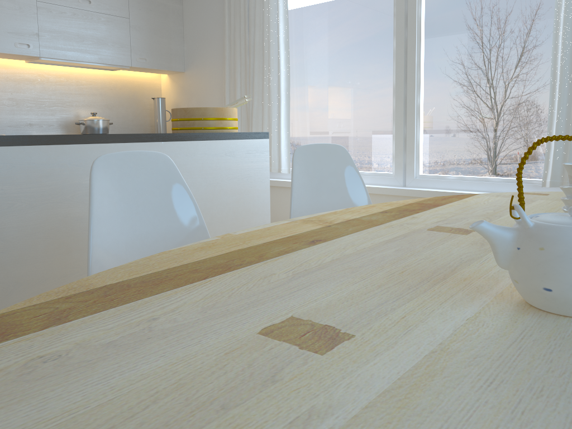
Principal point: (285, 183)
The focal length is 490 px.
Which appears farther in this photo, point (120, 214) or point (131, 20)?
point (131, 20)

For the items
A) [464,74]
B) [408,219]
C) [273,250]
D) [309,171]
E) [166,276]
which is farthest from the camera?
[464,74]

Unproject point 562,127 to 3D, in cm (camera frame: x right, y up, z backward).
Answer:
(154, 31, -274)

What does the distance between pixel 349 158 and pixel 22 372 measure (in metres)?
1.67

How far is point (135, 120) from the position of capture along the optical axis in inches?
193

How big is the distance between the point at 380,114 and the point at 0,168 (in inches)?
102

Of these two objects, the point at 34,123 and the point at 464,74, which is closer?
the point at 464,74

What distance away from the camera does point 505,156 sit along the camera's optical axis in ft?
10.2

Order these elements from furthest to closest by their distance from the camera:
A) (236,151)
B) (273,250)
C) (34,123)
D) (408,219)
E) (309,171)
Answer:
(34,123), (236,151), (309,171), (408,219), (273,250)

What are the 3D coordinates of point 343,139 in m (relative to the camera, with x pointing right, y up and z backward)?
(0.45, 0.34, -3.88)

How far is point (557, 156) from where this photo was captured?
2759 mm

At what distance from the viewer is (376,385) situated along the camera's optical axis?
0.43 m

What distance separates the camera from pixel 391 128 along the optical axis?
3602 mm

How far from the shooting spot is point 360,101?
375 centimetres

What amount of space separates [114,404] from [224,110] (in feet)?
7.84

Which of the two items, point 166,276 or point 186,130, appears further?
point 186,130

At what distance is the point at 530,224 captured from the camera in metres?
0.59

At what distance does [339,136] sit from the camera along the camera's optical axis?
389 cm

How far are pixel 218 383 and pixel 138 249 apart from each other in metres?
0.99

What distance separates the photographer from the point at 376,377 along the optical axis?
0.44 metres

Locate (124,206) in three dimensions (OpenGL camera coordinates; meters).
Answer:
(-0.44, -0.06, -1.35)

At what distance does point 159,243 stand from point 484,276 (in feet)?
3.10

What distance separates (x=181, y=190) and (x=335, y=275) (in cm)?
84
